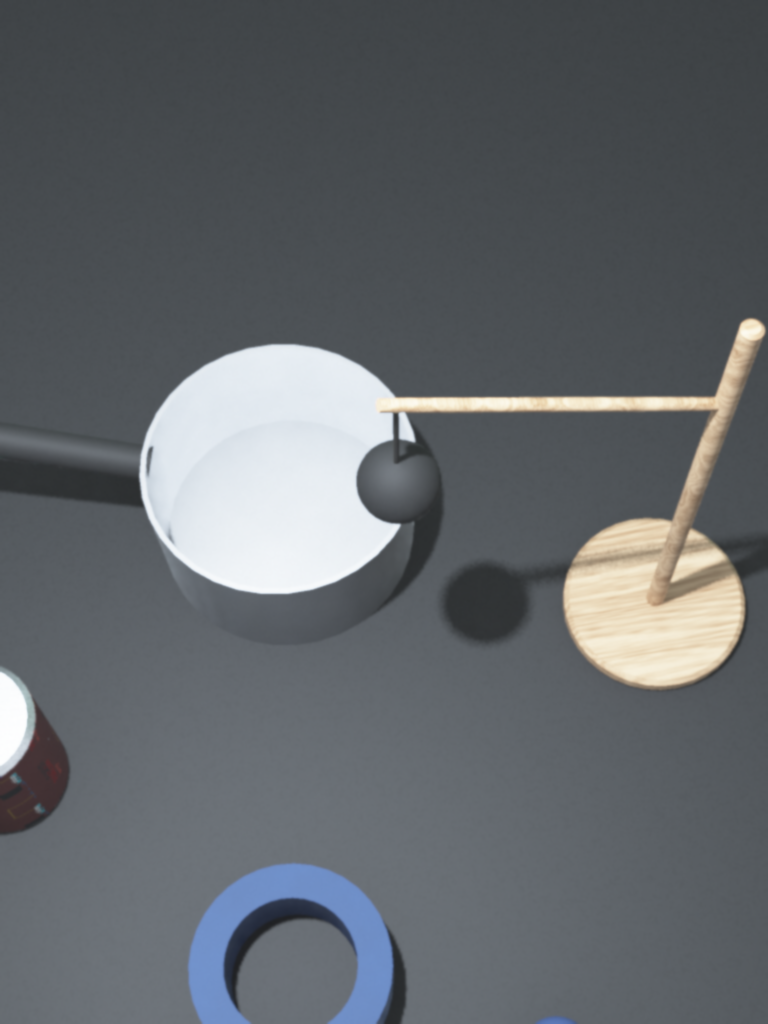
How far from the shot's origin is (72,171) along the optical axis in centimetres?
121.8

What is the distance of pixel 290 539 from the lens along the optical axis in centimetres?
108.6

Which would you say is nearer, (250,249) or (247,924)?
(247,924)

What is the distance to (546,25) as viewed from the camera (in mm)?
1270

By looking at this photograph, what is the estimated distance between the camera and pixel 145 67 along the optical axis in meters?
1.258

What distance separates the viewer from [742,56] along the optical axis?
1255 millimetres

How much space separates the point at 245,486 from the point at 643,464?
26.8 centimetres

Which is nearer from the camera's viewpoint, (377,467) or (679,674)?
(377,467)

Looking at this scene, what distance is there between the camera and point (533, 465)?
43.73 inches

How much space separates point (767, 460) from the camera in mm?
1110

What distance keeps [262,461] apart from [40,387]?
0.550 ft

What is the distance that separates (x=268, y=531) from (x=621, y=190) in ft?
1.217

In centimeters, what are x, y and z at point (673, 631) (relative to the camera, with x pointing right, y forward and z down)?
(18.4, 104.4, 7.6)

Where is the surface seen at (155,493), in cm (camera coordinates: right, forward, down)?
(-14.4, 104.1, -1.2)

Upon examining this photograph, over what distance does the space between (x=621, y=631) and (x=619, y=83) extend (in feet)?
1.472

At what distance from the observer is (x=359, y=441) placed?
1.116 metres

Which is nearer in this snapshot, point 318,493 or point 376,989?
point 376,989
